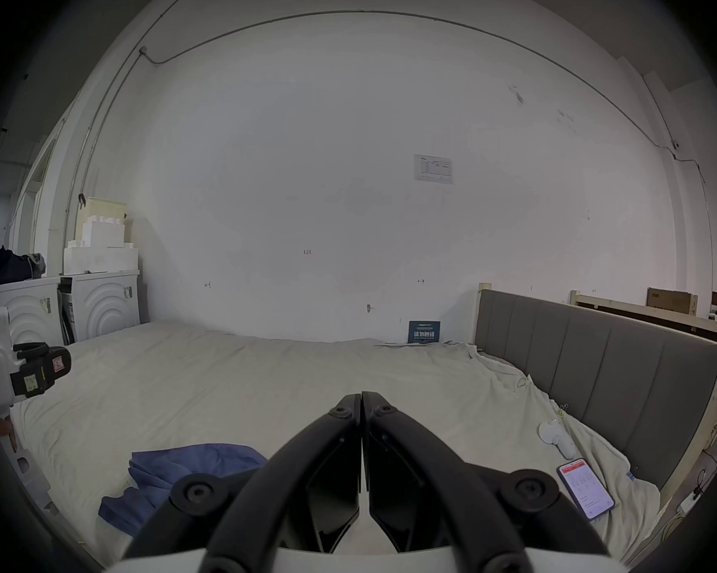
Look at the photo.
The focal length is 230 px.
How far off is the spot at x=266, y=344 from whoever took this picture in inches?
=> 41.6 in
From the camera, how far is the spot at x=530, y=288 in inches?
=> 47.1 in
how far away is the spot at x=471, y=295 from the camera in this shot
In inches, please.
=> 47.7 in
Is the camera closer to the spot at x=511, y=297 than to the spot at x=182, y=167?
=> Yes
